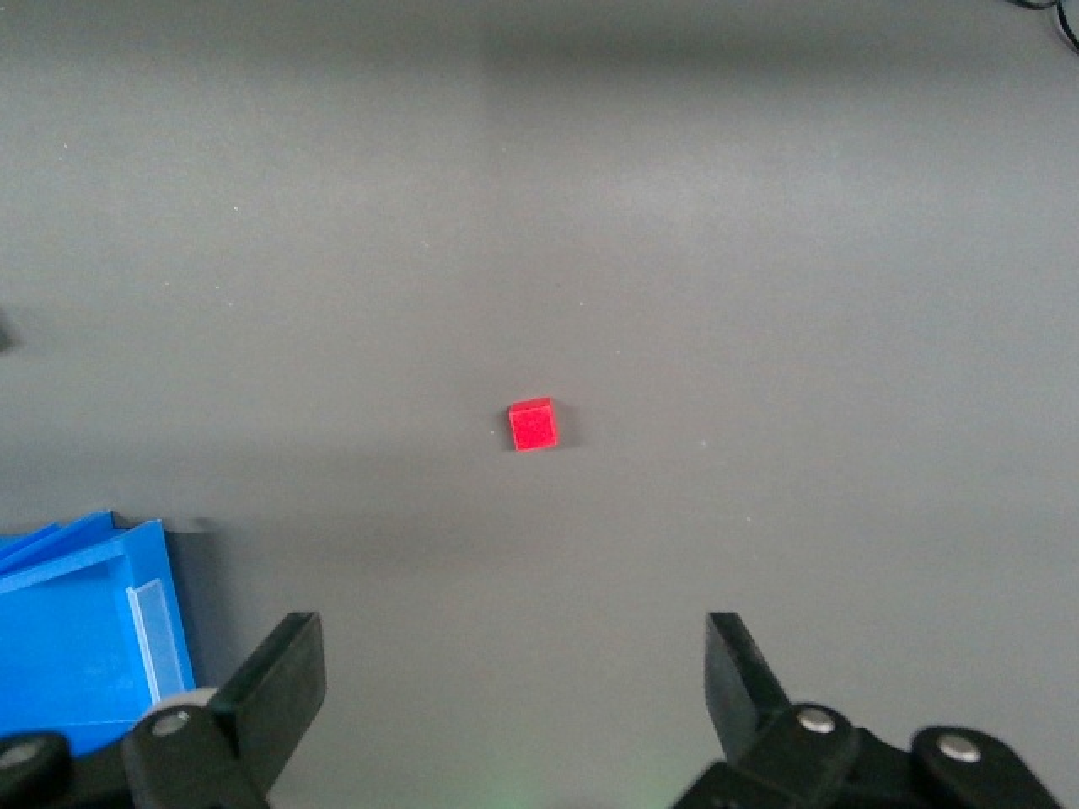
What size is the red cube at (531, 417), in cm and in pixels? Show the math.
True size ~ 4.4 cm
Opposite edges: (529, 400), (537, 448)
Apparent size = sqrt((537 - 529)**2 + (448 - 400)**2) = 49 px
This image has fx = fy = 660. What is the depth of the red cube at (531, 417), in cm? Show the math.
Depth = focal length * true size / apparent size = 660 * 4.4 / 49 = 59.3 cm
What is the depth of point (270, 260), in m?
0.56
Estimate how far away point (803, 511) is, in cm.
59.8
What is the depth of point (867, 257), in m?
0.55
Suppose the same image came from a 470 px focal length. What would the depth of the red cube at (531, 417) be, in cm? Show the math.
Depth = focal length * true size / apparent size = 470 * 4.4 / 49 = 42.2 cm
